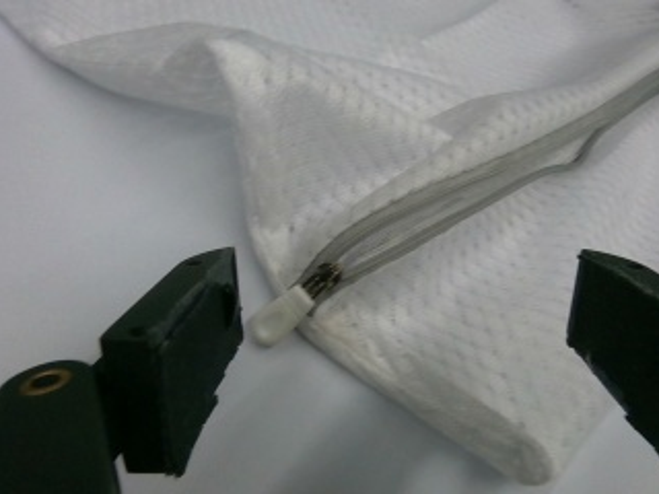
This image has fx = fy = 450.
depth from camera for point (x=287, y=320)
Measure in millimetres. Roughly is fine. Answer: 133 millimeters
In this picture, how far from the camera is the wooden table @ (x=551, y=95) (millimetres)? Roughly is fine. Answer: I can't see the wooden table here.
How far off is the grey zipper @ (x=466, y=190) from whoever took this picture (millimetres)? Roughly is fine. Answer: 159 millimeters
Could you work out the distance between point (x=176, y=464) and point (x=575, y=130) (millimetres)? Roughly is fine. Answer: 194 millimeters
